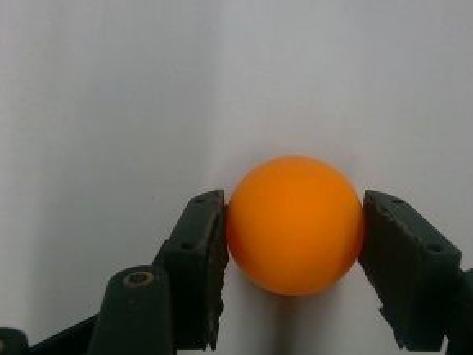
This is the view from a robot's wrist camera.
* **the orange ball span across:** 3.4 centimeters
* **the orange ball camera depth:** 7.8 centimeters
